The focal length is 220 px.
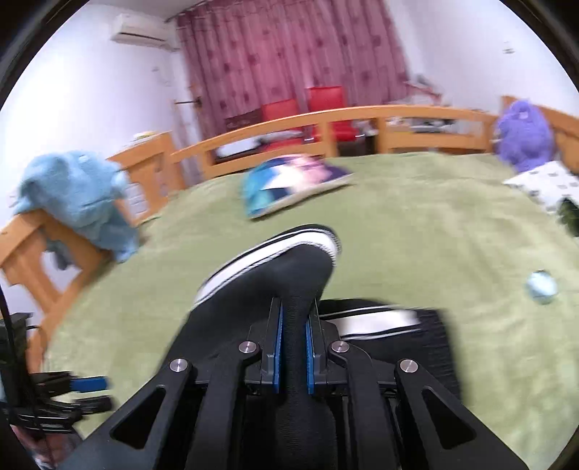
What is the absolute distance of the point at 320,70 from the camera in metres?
1.724

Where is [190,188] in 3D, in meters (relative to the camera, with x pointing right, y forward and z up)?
(-0.590, 1.158, 0.337)

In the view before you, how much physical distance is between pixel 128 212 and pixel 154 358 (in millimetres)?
843

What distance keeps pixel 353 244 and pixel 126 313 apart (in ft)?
1.844

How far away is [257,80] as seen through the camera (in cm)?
184.4

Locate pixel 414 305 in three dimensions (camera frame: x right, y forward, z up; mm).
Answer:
(188, 302, -91)

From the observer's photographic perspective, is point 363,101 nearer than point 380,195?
No

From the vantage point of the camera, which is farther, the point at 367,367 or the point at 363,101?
the point at 363,101

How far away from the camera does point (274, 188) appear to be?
653 mm

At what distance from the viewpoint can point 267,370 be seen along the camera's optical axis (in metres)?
0.071

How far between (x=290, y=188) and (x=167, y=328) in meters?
0.507

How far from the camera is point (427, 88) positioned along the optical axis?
135.5cm

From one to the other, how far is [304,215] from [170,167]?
95.7cm

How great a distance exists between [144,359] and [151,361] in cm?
1.9

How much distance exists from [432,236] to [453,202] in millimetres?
217

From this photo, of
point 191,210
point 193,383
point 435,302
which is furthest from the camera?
point 191,210

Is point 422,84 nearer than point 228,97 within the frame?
Yes

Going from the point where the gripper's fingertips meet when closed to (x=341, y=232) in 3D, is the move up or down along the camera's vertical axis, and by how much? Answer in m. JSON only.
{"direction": "up", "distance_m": 0.069}

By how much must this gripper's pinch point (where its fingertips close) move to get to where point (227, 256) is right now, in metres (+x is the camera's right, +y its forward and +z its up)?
(-0.161, 0.397, 0.013)

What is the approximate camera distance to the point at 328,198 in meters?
0.678

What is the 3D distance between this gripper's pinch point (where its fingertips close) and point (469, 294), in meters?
0.328

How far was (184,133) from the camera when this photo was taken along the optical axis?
2037 millimetres

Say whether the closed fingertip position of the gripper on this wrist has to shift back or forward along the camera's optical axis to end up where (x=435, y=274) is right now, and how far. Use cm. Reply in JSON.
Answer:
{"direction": "forward", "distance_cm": 20.8}

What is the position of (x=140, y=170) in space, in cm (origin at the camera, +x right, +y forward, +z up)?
(-77.5, 89.1, 38.9)

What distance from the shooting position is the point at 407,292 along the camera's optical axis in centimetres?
32.5

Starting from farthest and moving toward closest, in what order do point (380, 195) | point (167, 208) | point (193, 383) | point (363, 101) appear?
1. point (363, 101)
2. point (167, 208)
3. point (380, 195)
4. point (193, 383)

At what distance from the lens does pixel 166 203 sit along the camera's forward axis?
1.079 m
